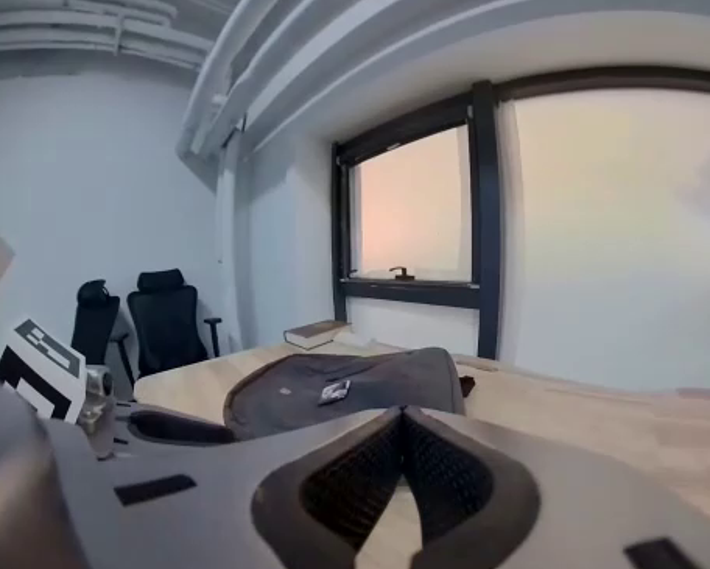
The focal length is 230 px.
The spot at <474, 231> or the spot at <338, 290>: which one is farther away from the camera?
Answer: the spot at <338, 290>
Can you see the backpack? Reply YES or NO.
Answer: YES
